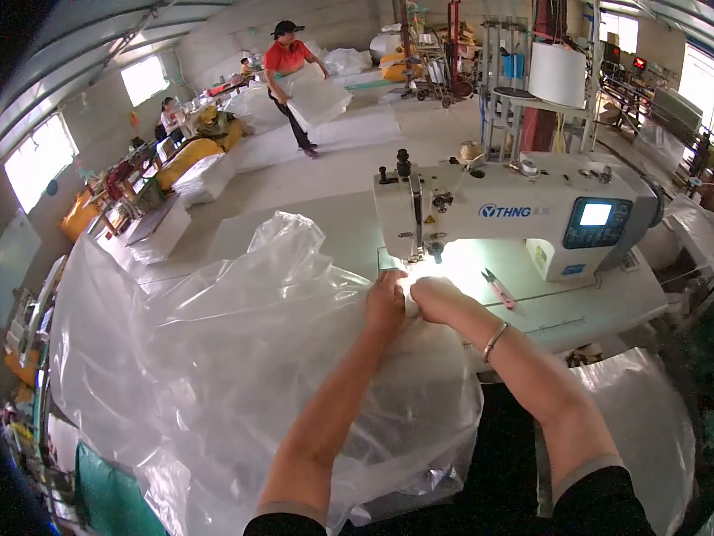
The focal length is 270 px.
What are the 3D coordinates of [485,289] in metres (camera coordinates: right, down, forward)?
(0.232, 0.039, 0.459)

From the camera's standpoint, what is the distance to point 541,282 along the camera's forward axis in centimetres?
43.6

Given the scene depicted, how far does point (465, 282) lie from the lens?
47.9cm

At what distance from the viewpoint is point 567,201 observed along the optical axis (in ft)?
1.011

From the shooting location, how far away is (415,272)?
0.515 m

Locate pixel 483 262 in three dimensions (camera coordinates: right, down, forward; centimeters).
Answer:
(25.1, -1.1, 50.7)

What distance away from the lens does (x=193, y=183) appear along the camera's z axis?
2.146m

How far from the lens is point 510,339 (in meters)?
0.295

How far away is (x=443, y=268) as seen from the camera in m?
0.512

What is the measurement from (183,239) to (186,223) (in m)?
0.160

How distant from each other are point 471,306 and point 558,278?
24.5 centimetres

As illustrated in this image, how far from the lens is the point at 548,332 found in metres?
0.380

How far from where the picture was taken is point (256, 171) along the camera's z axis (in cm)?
227.7

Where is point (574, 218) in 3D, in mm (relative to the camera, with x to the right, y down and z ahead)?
(327, -79, 315)
